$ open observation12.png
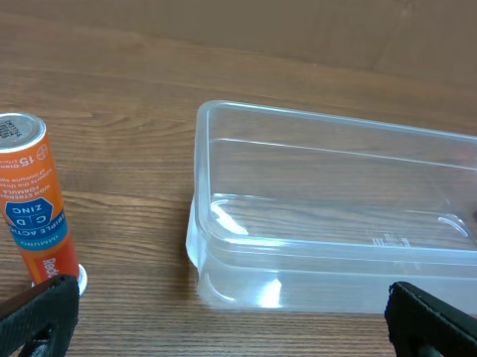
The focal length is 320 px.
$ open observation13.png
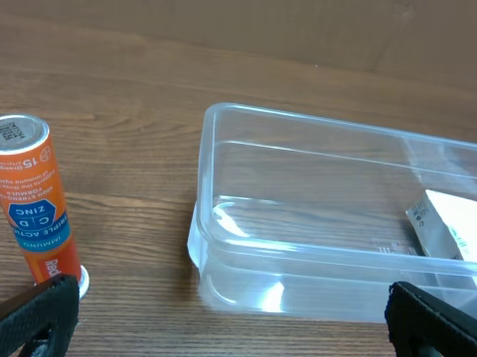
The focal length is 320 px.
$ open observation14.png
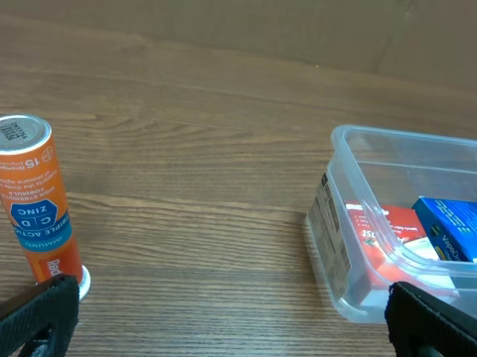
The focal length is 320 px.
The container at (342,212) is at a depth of twenty-four centimetres.
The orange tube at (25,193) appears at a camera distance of fourteen centimetres.
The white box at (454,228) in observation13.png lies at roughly twenty-eight centimetres from the camera.
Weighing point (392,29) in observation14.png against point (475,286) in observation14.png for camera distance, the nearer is point (475,286) in observation14.png.
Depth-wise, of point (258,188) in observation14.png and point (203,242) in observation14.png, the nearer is point (203,242) in observation14.png.
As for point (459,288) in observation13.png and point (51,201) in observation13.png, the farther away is point (459,288) in observation13.png.
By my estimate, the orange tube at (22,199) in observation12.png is fourteen centimetres from the camera.
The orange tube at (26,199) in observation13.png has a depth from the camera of fourteen centimetres.
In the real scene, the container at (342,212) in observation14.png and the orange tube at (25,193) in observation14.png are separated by twenty centimetres, point to point.
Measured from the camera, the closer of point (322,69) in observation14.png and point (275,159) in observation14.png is point (275,159) in observation14.png.
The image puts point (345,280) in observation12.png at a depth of twenty-one centimetres.
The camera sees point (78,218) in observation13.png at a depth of twenty-six centimetres.
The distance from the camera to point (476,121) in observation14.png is fifty-seven centimetres.
